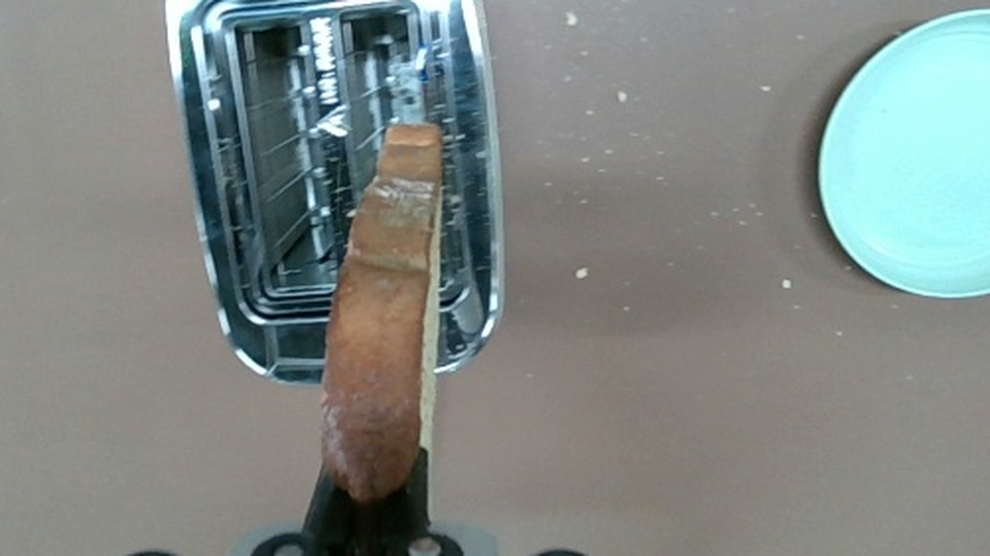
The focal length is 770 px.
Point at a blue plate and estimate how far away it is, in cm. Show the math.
Position in the image: (935, 139)
Edges: (932, 22), (932, 294)
Apparent span = 294 - 22 = 272 px
Real span ≈ 19.1 cm
Depth = focal length · real span / apparent span = 770 · 19.1 / 272 = 54.1 cm
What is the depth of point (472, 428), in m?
0.604
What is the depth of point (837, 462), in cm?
59.2
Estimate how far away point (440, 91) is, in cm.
36.5
